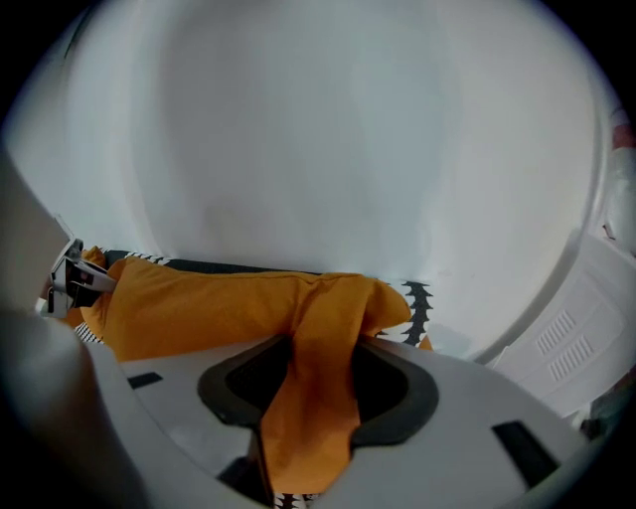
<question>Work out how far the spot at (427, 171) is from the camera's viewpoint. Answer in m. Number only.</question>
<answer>0.126</answer>
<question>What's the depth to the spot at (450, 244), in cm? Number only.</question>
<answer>16.2</answer>
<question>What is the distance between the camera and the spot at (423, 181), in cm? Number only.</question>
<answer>13.3</answer>
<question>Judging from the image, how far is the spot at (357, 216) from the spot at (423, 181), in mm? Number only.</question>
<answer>86</answer>
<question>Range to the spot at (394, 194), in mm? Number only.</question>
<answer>148</answer>
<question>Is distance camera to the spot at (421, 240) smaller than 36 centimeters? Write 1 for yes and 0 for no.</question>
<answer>1</answer>
